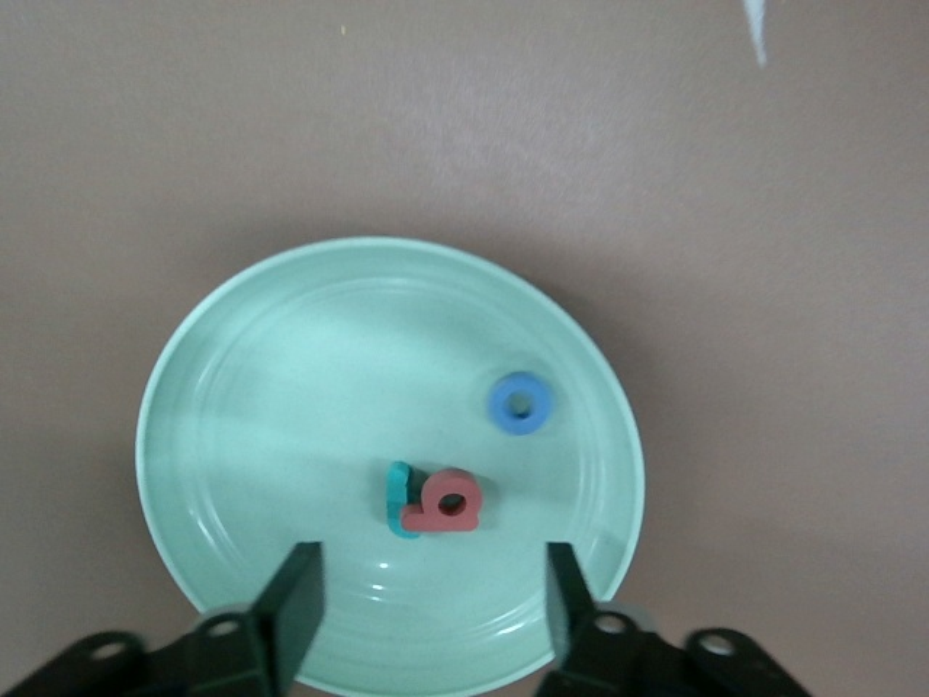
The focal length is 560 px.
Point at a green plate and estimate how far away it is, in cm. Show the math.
Location: (260, 376)
Opposite edges: (135, 467), (643, 467)
Size in pixels = 643 − 135 = 508 px
True size ≈ 19.4 cm
Distance from the camera = focal length × true size / size in pixels = 560 × 19.4 / 508 = 21.4 cm
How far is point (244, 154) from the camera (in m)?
0.211
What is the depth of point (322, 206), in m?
0.215
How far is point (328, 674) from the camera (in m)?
0.244
